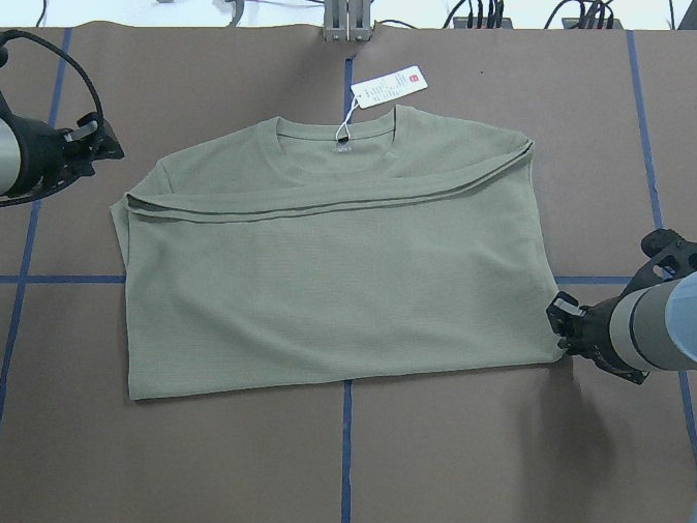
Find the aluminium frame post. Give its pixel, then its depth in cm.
(346, 18), 99.2 cm
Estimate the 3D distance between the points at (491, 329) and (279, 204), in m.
0.31
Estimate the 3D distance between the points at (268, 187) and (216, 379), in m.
0.27
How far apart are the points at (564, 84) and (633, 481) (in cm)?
56.2
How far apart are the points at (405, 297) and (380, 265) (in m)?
0.06
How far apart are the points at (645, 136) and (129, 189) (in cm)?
69.1
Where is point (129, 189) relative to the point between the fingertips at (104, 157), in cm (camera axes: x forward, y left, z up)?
10.6, 0.6, -1.0
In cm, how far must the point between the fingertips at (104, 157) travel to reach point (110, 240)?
12.0
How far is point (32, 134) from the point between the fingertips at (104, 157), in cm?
16.7
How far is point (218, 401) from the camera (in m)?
0.84
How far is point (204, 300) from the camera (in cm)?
84.7
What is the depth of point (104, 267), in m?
0.90
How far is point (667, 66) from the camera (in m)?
1.02
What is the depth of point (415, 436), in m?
0.83
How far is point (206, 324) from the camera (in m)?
0.85
